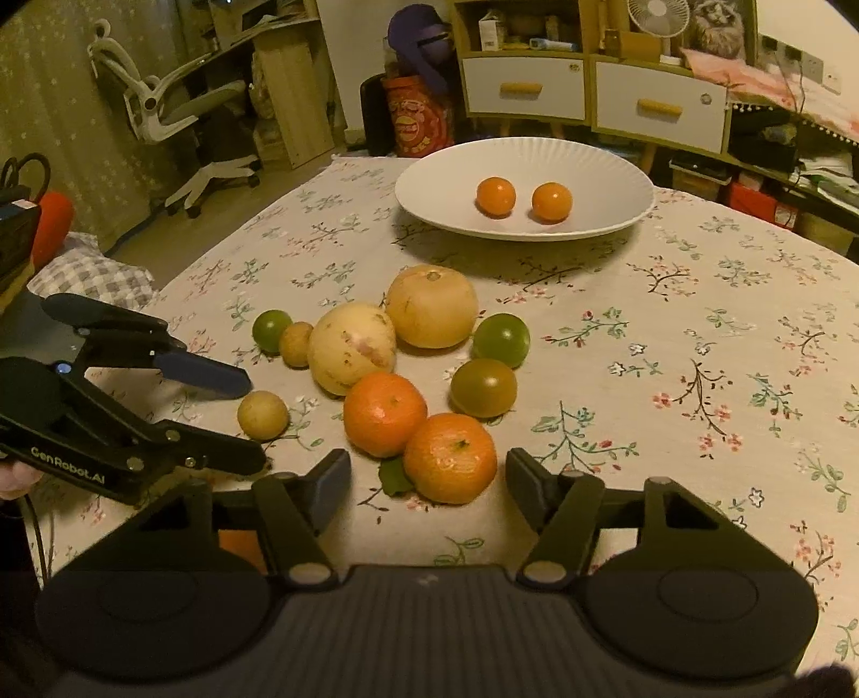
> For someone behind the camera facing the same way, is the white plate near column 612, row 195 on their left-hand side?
no
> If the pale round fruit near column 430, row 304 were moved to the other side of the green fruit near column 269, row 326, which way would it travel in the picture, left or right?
left
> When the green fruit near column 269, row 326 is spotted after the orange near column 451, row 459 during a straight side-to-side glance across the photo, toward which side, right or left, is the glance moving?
left
